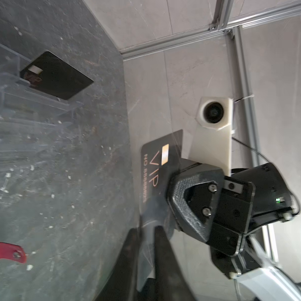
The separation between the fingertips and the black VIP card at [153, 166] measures 3.9 cm.
